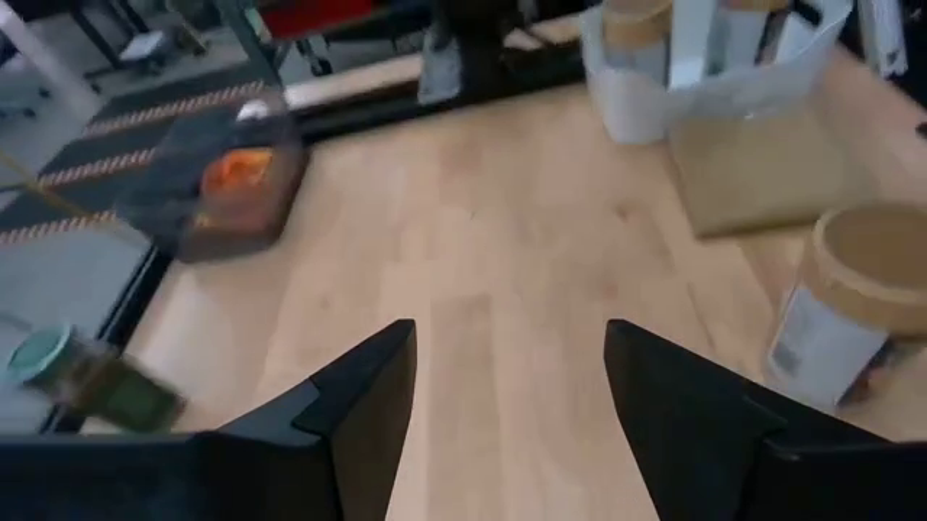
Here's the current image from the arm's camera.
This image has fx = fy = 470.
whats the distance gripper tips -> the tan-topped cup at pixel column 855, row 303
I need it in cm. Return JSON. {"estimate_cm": 17.4}
